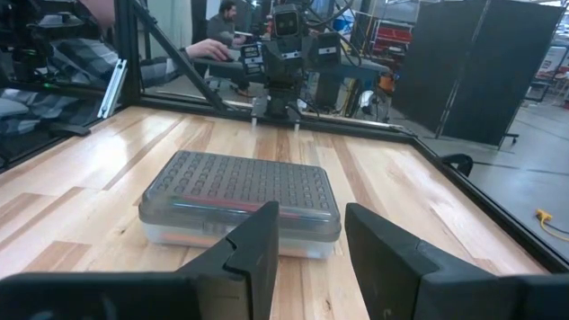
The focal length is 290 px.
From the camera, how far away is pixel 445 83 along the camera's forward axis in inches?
151.40

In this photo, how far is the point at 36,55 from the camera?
2.256 ft

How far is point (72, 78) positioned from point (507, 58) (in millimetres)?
4367

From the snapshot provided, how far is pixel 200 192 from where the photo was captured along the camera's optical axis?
30.4 cm

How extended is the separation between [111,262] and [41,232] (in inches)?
3.57

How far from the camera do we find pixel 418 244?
0.070m

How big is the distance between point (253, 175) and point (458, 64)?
4.152m

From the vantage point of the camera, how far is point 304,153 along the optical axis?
0.612 m

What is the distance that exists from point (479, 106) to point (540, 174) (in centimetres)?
106.2

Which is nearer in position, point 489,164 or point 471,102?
point 489,164

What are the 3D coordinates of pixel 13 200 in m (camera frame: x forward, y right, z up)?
(0.341, -0.318, -0.047)

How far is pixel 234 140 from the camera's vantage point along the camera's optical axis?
61.7 centimetres

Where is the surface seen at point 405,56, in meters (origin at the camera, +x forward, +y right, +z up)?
(4.582, 1.908, 1.631)

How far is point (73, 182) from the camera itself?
1.290 feet

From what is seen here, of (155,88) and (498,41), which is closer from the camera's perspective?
(155,88)

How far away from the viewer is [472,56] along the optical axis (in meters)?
3.576

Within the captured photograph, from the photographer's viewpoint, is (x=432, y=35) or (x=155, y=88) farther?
(x=432, y=35)

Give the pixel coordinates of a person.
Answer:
(217, 35)
